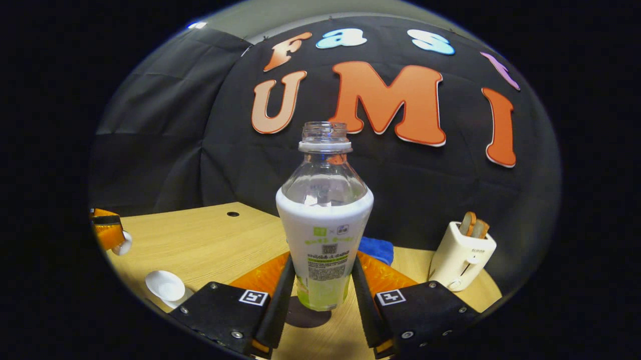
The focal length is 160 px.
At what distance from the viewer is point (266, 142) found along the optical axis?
60.6 cm

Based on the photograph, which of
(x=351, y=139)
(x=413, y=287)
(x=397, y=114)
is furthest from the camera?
(x=351, y=139)

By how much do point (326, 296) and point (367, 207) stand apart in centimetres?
10.7

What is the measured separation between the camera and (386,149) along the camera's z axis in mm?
413

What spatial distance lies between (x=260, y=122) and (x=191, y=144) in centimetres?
48.5

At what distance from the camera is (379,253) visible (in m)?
0.370

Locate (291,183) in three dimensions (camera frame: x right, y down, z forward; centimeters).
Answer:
(-1.8, -0.1, 9.1)

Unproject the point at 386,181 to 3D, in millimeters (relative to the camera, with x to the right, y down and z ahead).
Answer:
(179, -8, 430)

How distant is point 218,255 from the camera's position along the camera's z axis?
0.306 meters

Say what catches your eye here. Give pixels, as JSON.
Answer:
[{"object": "water bottle", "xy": [324, 225]}, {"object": "open teacup", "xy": [165, 286]}, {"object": "white toaster", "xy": [460, 255]}]

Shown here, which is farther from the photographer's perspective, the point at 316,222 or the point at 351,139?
the point at 351,139

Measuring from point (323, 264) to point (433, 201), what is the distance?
0.425 meters

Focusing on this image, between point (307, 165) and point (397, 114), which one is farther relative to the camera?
point (397, 114)

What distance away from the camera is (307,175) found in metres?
0.088

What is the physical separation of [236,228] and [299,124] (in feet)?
1.517

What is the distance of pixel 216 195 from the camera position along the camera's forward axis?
74.7 cm

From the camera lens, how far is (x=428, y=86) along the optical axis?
12.16 inches

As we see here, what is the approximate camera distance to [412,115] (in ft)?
1.166
